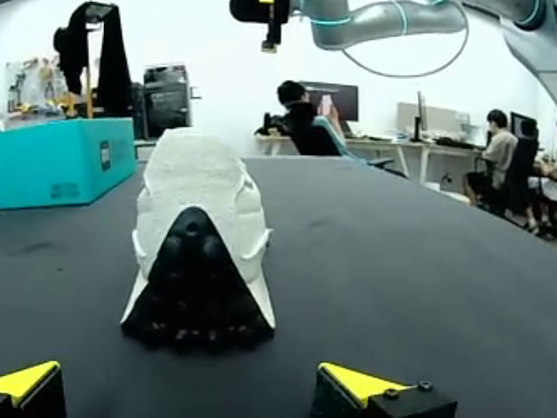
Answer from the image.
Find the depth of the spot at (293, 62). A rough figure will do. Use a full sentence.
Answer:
The distance between the lens and the spot at (293, 62) is 319 cm.
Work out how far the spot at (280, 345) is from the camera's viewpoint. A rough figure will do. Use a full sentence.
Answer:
Relative to the camera, the spot at (280, 345) sits at a depth of 19 cm.
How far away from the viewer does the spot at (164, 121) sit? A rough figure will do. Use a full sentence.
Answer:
From where the picture was taken, the spot at (164, 121) is about 272 cm away.
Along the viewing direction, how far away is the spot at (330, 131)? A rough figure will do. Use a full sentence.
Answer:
Along the camera's viewing axis, the spot at (330, 131) is 219 cm out.
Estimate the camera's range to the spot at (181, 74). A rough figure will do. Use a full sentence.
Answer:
The spot at (181, 74) appears at a camera distance of 272 cm.
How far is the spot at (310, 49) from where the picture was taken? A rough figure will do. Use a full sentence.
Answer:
Looking through the camera, the spot at (310, 49) is about 319 cm away.
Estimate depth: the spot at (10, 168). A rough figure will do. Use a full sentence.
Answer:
The camera is separated from the spot at (10, 168) by 46 cm.
